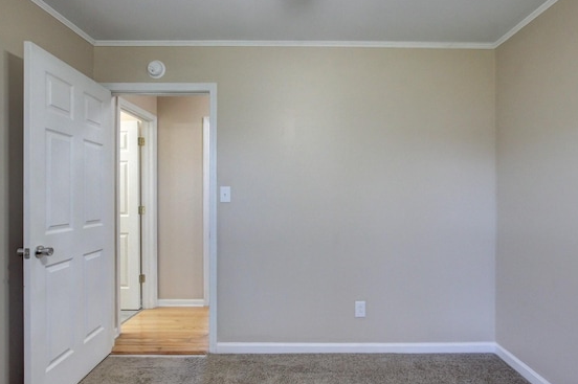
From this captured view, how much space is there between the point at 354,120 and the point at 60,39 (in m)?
2.09

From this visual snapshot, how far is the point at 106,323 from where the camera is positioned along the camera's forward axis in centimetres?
237

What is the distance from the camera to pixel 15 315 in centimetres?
182

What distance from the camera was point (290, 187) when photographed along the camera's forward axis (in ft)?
7.91

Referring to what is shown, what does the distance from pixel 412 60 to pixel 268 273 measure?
6.53ft

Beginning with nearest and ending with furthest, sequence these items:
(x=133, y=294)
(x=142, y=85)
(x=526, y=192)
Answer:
1. (x=526, y=192)
2. (x=142, y=85)
3. (x=133, y=294)

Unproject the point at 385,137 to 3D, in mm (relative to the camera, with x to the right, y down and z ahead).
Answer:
(751, -420, 2384)

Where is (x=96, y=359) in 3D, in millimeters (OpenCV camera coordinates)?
(-1364, 1195, 2266)

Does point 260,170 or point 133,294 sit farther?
point 133,294

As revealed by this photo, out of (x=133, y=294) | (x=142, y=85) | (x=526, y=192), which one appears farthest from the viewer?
(x=133, y=294)

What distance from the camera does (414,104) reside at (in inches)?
94.0

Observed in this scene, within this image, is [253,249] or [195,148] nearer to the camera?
[253,249]

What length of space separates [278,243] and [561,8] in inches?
90.7

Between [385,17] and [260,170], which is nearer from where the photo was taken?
[385,17]

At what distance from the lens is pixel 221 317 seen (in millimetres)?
2406

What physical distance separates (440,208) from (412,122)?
2.30ft

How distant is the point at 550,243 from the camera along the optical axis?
1.82 m

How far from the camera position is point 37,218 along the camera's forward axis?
1728 mm

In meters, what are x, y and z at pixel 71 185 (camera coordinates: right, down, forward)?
(-1.35, -0.04, 2.01)

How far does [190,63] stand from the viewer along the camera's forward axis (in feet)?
8.09

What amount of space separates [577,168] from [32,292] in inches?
118

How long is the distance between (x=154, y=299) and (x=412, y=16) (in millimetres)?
3569

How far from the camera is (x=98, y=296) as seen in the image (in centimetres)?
226
